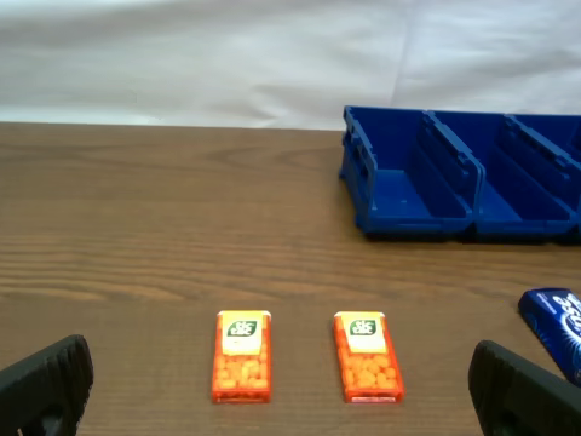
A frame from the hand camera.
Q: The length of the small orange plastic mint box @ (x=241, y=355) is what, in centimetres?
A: End to end, the small orange plastic mint box @ (x=241, y=355) spans about 6.2 cm.
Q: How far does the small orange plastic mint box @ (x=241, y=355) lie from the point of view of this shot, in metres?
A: From the viewpoint of this photo, the small orange plastic mint box @ (x=241, y=355) is 0.256 m away.
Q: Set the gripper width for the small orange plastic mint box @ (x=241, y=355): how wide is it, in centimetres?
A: The physical width of the small orange plastic mint box @ (x=241, y=355) comes out to 3.5 cm.
